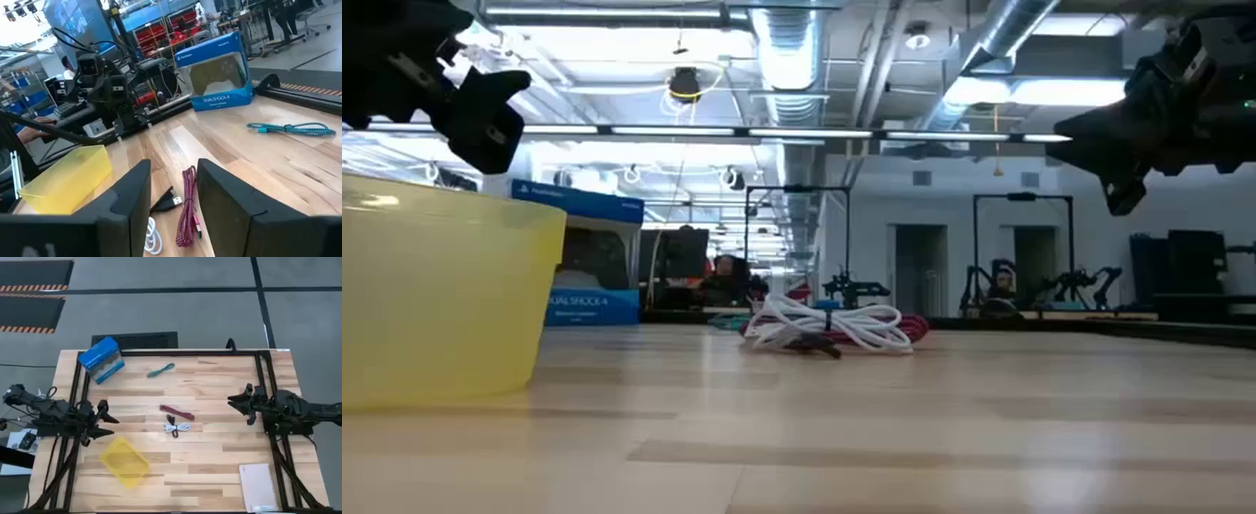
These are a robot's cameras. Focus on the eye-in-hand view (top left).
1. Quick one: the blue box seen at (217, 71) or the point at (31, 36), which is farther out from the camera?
That's the point at (31, 36).
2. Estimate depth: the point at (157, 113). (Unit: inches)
31.1 inches or so.
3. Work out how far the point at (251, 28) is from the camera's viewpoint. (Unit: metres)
Around 4.729 metres.
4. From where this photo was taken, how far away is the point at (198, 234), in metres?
Maybe 0.295 metres.
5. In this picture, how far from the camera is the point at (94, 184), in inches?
About 20.2 inches.
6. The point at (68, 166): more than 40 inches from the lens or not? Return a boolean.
False
